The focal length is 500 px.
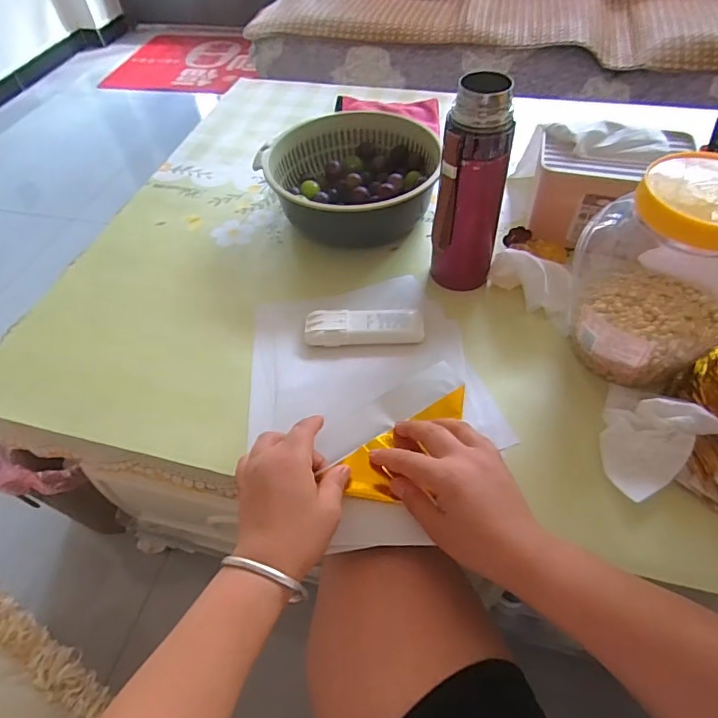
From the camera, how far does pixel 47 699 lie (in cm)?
50.1

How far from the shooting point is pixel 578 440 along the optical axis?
0.45 meters

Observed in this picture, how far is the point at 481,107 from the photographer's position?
436mm

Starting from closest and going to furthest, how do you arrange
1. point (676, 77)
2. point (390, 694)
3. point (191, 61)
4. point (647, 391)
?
point (390, 694) < point (647, 391) < point (676, 77) < point (191, 61)

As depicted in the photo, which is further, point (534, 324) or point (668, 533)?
point (534, 324)

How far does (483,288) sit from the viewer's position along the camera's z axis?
582 mm

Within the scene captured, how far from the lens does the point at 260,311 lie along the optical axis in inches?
22.81

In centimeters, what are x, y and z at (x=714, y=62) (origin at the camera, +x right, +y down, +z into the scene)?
(77.7, -64.9, 109.4)

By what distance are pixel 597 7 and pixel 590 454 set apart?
4.365 feet

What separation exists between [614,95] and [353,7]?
687 millimetres

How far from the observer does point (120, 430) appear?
1.634 ft

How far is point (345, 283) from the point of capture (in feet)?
1.99

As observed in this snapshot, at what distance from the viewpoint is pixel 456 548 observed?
0.36 meters

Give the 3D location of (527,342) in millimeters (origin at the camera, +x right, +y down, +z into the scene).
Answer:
(179, -18, 531)

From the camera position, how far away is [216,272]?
0.62m

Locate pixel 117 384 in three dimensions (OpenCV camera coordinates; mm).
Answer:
(-256, 27, 529)

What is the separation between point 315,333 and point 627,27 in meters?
1.24

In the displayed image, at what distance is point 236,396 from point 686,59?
1.26 meters

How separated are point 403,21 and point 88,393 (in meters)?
1.18

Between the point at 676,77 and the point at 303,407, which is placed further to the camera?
the point at 676,77

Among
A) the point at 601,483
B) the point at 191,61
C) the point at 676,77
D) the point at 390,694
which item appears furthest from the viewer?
the point at 191,61

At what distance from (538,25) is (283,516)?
51.76 inches
